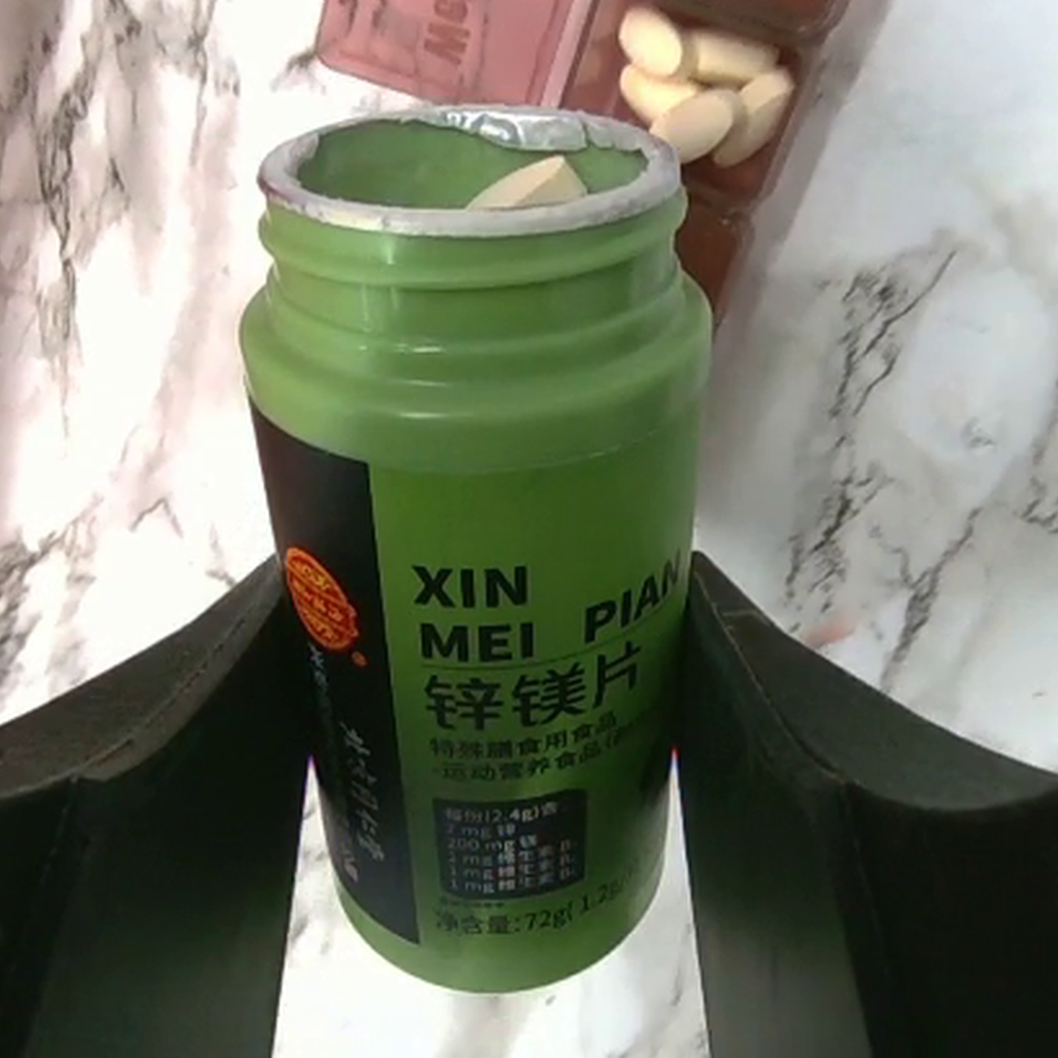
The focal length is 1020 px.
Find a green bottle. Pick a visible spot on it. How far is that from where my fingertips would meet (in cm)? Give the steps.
Where the fingertips would meet: at (498, 577), depth: about 14.9 cm
Green bottle: at (474, 384), depth: about 8.9 cm
Forward = object depth - fingertip depth = 8.9 - 14.9 = -6.0 cm
Right of the fingertips: about 0.0 cm
Down from the fingertips: about -2.4 cm
Straight-line distance = sqrt(forward^2 + right^2 + down^2) = sqrt((-6.0)^2 + 0.0^2 + (-2.4)^2) = 6.5 cm
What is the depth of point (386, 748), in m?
0.110
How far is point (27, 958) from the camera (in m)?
0.063
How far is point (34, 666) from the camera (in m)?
0.312
